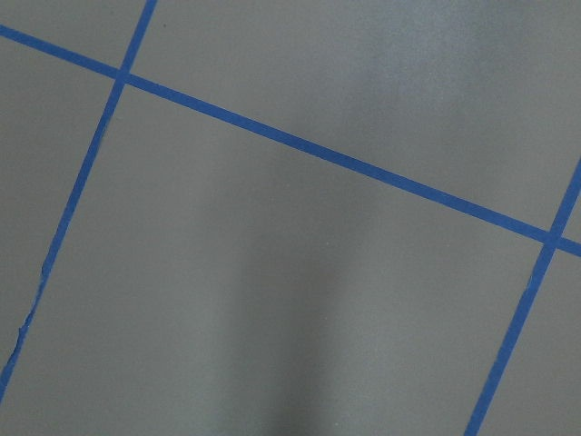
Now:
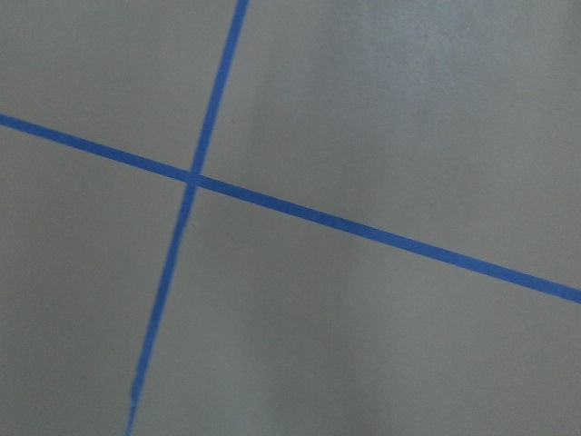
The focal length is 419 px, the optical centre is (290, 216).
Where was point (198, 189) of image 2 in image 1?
[125, 86]
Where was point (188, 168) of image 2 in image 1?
[118, 65]
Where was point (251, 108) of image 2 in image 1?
[181, 15]
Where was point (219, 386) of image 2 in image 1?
[123, 271]
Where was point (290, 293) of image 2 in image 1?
[198, 189]
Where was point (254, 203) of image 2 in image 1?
[175, 102]
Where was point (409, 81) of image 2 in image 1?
out of view
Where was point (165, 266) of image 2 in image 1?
[87, 154]
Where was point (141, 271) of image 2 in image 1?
[64, 157]
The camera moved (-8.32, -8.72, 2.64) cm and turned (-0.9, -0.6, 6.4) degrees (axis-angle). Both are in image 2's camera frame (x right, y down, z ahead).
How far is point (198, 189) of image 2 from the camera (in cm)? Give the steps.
Same point in image 1: (125, 86)
Lens distortion: small
With the camera's turn undone = (125, 86) rotated by (0.9, 0.6, -6.4) degrees = (115, 98)
Parallax in y = 98 − 189 = -91 px
Pixels from centre = 98 − 216 = -118 px
Depth = (focal length × move down − pixels from centre × move ahead) ÷ parallax = (419 × (-8.72) − (-118) × 2.64) ÷ (-91) = (-3653.68 − (-311.52)) ÷ (-91) = -3342.16 ÷ (-91) = 36.7 cm
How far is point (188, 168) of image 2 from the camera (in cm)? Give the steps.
Same point in image 1: (118, 65)
Lens distortion: small
With the camera's turn undone = (118, 65) rotated by (0.9, 0.6, -6.4) degrees = (106, 78)
Parallax in y = 78 − 168 = -90 px
Pixels from centre = 78 − 216 = -138 px
Depth = (focal length × move down − pixels from centre × move ahead) ÷ parallax = (419 × (-8.72) − (-138) × 2.64) ÷ (-90) = (-3653.68 − (-364.32)) ÷ (-90) = -3289.36 ÷ (-90) = 36.5 cm
